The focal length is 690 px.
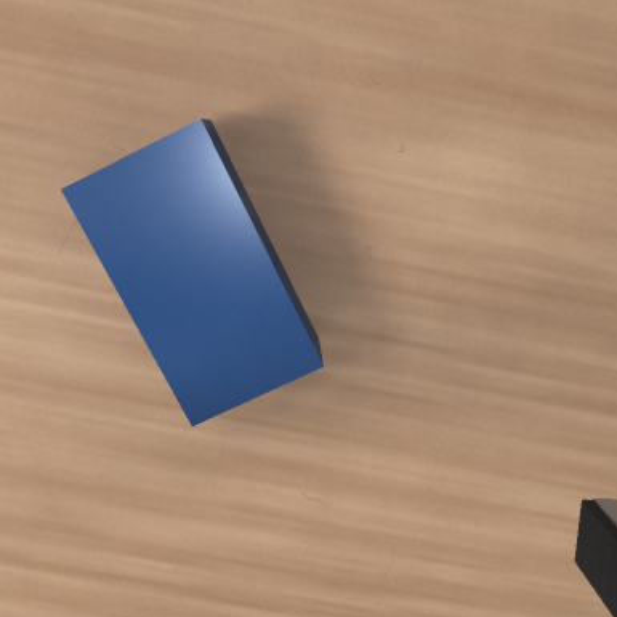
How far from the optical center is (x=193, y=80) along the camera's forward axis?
136 millimetres

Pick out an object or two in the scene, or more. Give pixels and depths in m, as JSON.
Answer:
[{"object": "block", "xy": [197, 271], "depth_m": 0.128}]

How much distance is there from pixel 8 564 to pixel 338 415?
8.6cm

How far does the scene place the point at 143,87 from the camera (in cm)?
13.6

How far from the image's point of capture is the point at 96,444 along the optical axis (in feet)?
0.51

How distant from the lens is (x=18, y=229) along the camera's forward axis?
0.14 meters

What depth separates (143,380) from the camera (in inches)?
5.98

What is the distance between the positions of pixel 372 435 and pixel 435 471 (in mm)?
17

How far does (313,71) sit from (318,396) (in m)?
0.07

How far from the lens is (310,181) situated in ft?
0.47

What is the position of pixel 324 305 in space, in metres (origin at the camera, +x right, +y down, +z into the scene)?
(0.003, -0.001, 0.149)

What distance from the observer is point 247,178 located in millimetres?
142

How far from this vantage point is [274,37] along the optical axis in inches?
5.31

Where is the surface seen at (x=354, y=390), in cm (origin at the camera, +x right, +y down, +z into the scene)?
(1.0, 1.8, 15.4)
